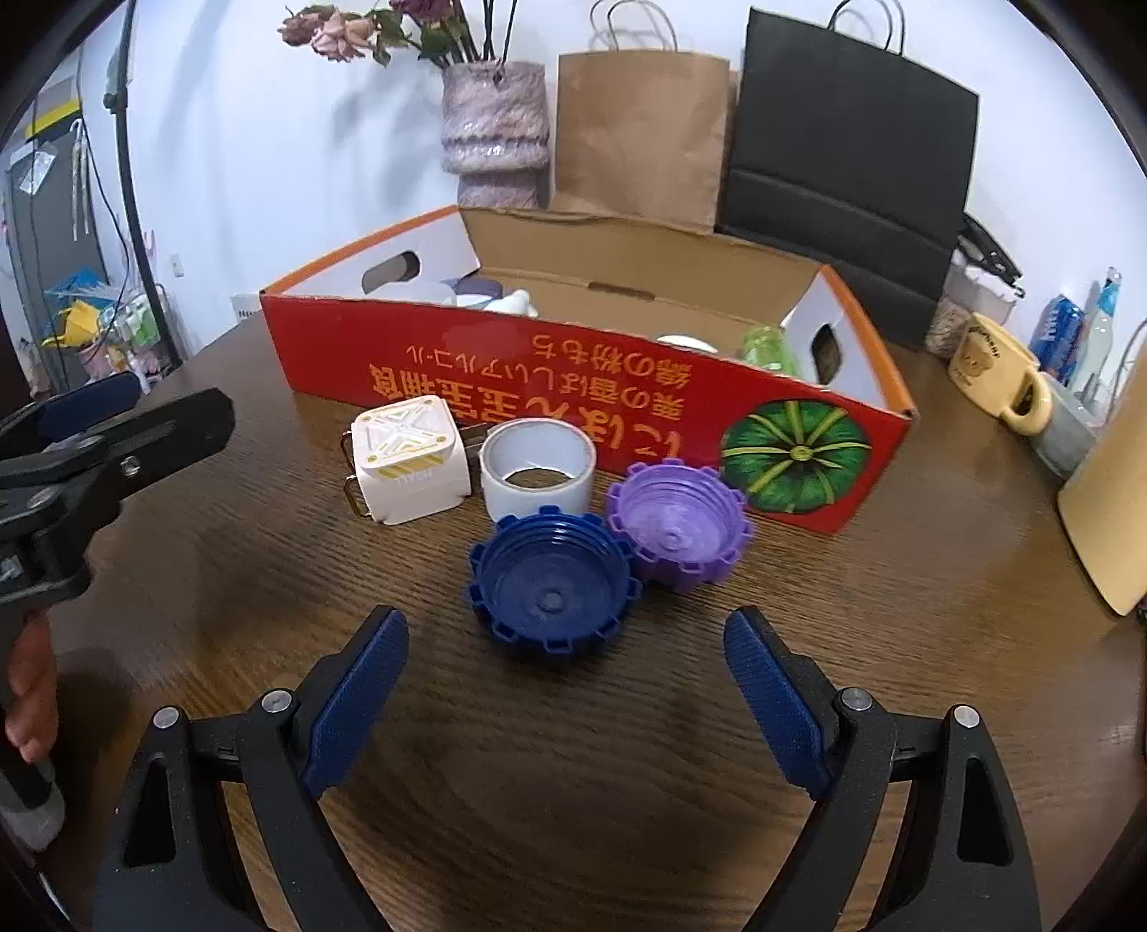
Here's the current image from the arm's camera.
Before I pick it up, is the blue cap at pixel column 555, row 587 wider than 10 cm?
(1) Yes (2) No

2

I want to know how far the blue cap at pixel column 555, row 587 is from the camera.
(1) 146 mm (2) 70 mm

1

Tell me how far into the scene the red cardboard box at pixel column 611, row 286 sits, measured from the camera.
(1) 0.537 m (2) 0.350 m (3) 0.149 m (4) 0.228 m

2

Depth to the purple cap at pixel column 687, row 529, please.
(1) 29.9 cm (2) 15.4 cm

2

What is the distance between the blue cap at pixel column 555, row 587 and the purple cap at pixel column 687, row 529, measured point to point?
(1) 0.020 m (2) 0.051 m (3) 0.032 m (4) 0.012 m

2

